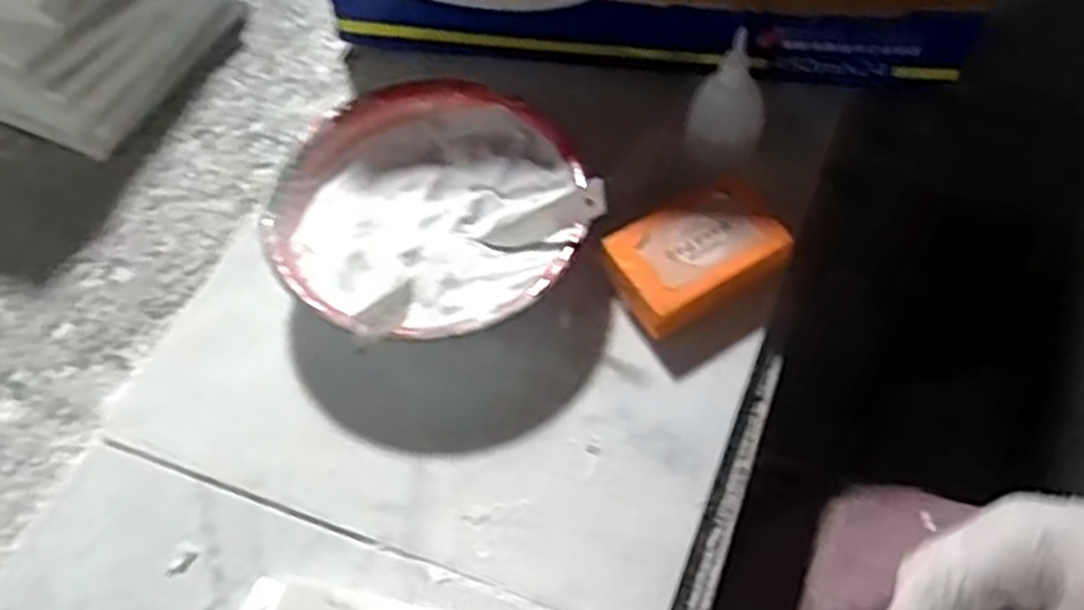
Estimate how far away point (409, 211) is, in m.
0.481
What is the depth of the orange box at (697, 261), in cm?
51.5
